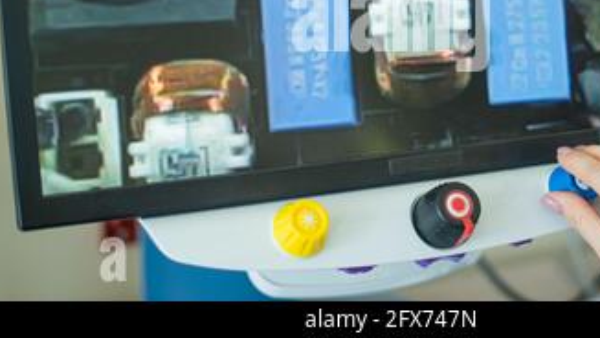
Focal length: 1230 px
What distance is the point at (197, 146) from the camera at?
806 mm.

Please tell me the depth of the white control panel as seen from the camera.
836 mm.

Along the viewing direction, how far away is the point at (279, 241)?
813 mm.

